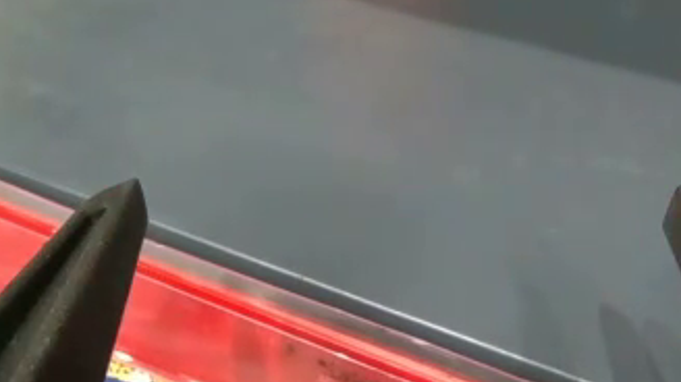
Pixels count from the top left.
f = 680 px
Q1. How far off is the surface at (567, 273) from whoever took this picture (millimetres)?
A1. 174 millimetres

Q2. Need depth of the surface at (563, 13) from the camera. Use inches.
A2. 9.8 inches

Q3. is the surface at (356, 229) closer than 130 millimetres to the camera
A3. no

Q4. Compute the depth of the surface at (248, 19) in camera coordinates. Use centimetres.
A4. 24.8 centimetres

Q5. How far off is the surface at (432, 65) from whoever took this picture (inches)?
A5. 9.1 inches

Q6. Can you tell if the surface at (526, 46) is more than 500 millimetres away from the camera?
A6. no

